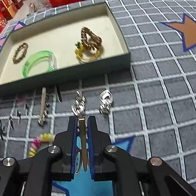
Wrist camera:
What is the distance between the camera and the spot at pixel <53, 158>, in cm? 7.3 centimetres
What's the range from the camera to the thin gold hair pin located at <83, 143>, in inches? 4.9 inches
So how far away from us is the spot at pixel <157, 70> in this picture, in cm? 22.2 centimetres
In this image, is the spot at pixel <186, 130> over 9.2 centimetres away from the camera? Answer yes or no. Yes
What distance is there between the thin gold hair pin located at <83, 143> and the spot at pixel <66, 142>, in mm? 38 millimetres
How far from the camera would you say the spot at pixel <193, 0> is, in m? 0.323 metres
